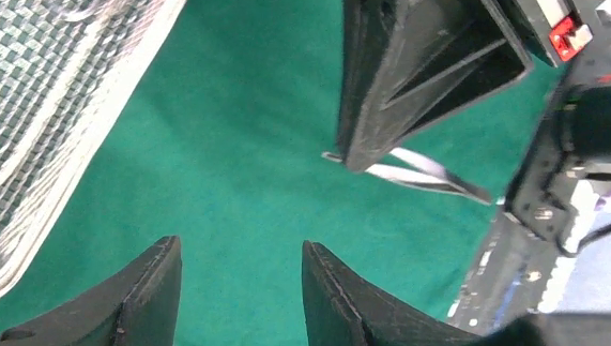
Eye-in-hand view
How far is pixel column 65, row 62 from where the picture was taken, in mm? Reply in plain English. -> Around 208 mm.
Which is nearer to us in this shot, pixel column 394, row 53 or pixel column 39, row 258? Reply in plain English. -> That's pixel column 394, row 53.
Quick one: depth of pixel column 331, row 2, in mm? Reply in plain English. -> The camera is 292 mm from pixel column 331, row 2.
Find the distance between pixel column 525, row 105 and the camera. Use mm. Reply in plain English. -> Pixel column 525, row 105 sits about 398 mm away.
